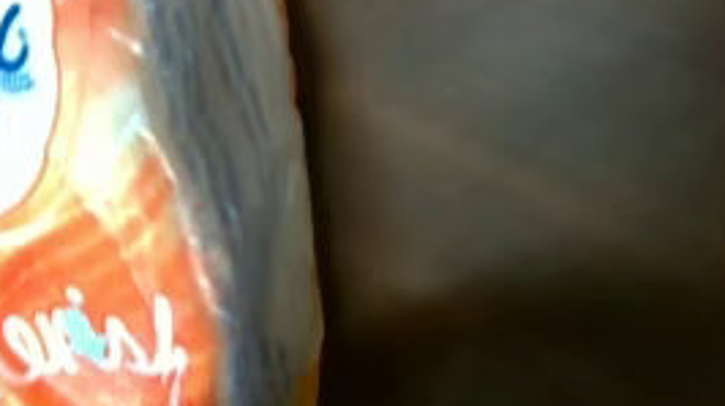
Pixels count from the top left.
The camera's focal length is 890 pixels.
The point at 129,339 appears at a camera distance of 8.7cm.
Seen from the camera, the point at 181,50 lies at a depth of 8.1cm.
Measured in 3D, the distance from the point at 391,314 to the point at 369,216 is 1.2cm.
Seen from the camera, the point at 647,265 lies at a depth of 8.9cm.
